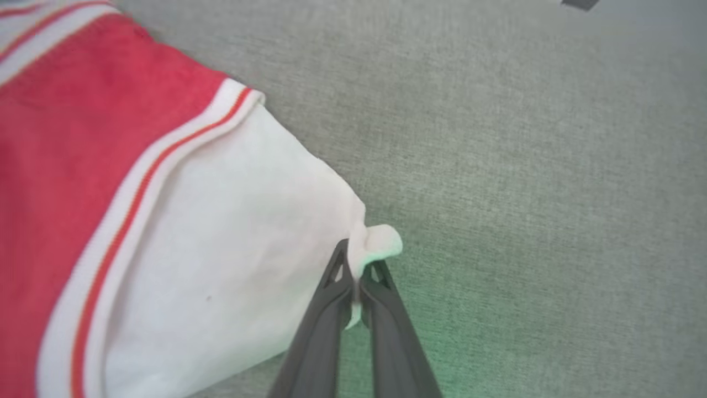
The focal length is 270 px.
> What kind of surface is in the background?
It is a plain grey surface that looks like woven fabric.
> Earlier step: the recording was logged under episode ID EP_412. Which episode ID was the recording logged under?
The recording was logged under episode ID EP_412.
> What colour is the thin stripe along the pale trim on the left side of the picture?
The thin stripe is red.
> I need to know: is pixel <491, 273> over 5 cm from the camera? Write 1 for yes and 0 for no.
1
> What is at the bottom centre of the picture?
It is the gripper, with its dark fingers pinching a bit of cloth.
